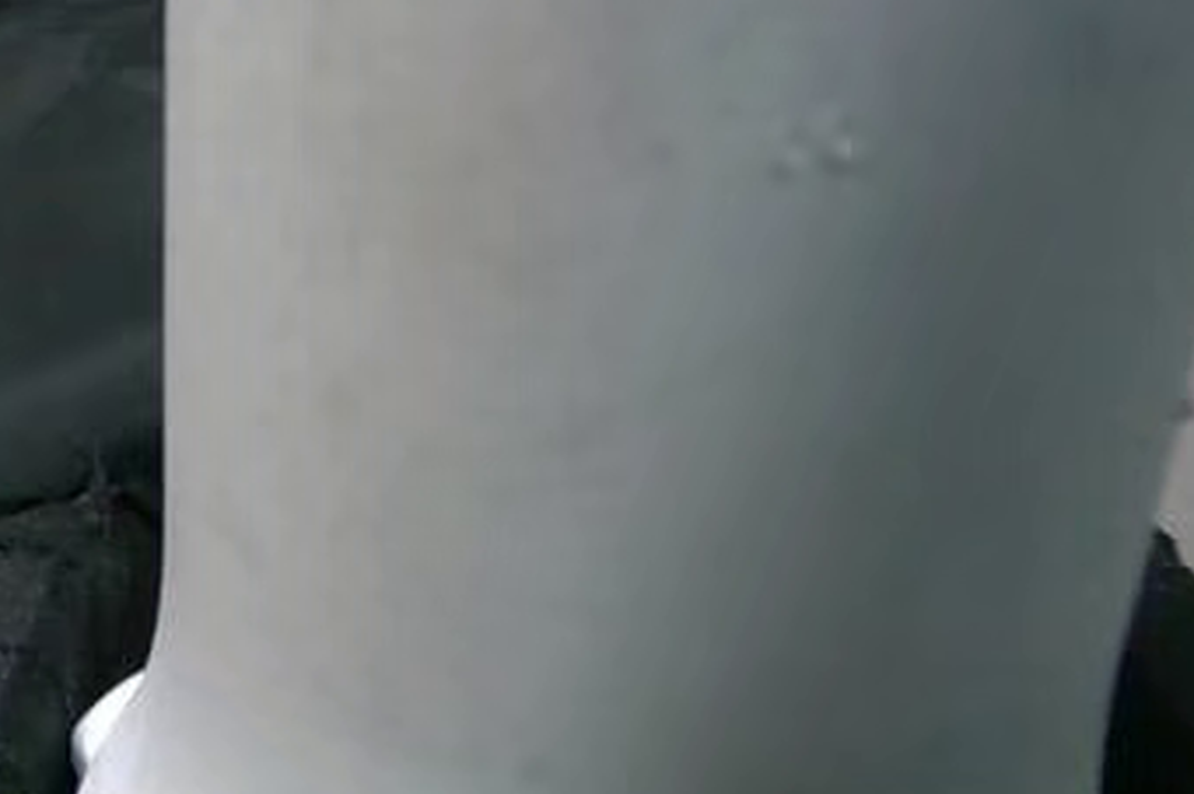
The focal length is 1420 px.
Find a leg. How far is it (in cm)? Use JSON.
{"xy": [684, 410], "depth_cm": 5.0}
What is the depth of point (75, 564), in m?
0.081
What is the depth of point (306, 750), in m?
0.056
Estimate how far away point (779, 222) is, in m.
0.047
